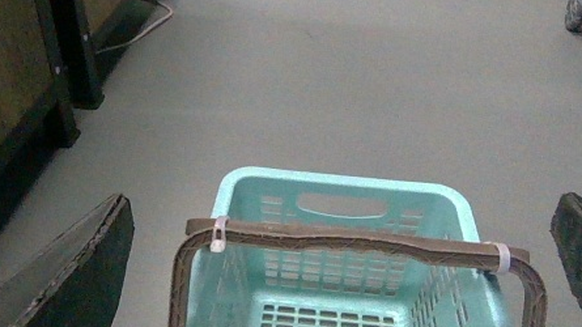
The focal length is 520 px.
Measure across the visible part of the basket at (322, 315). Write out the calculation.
True size ≈ 28.4 cm
Edges: (171, 292), (543, 292)
Size in pixels = 543 − 171 = 372 px
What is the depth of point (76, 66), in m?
1.03
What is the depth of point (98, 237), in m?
0.08
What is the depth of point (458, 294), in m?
0.55
